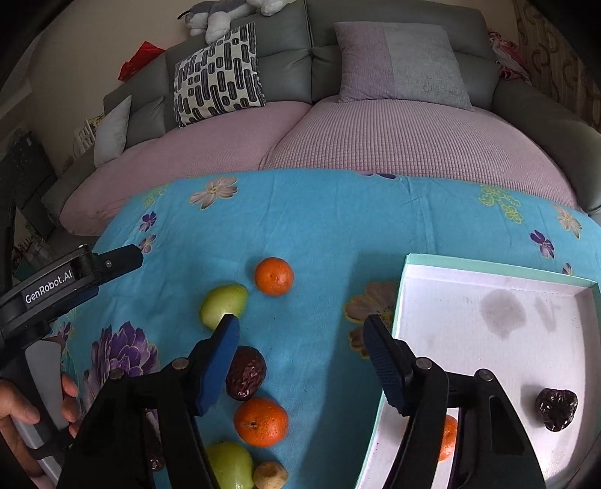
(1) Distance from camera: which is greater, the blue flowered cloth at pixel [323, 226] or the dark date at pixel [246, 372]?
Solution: The blue flowered cloth
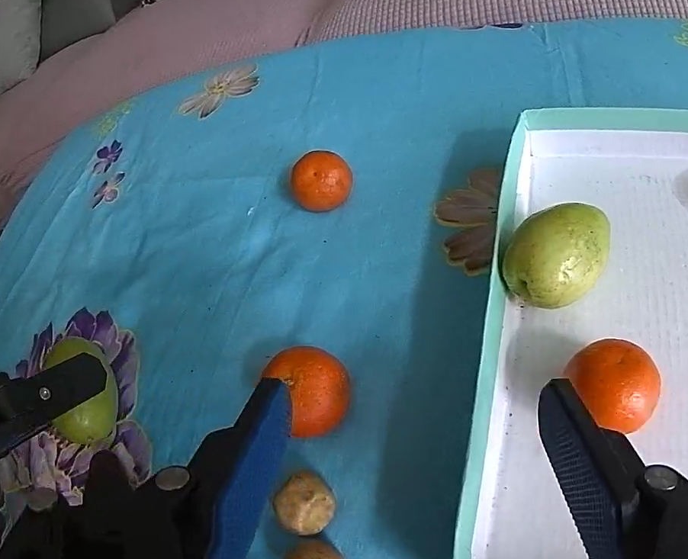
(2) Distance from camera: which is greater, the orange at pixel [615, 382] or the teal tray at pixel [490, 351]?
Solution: The teal tray
